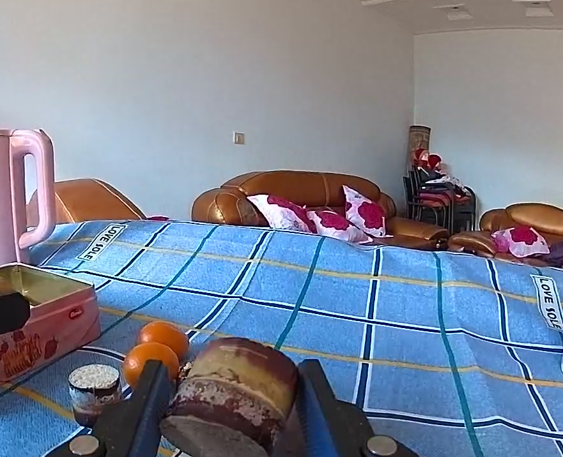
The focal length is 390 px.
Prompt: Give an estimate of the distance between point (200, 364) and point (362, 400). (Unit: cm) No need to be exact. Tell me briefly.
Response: approx 19 centimetres

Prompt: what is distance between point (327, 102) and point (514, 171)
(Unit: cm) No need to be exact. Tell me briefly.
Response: Best guess: 211 centimetres.

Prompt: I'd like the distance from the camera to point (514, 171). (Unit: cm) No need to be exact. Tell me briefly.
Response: Around 362 centimetres.

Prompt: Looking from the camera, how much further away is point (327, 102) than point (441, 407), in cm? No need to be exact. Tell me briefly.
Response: Approximately 331 centimetres.

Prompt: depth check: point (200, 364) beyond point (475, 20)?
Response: Nope.

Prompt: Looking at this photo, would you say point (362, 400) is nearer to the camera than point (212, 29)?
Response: Yep.

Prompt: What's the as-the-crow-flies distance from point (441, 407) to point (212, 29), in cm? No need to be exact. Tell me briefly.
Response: 302 centimetres or so.

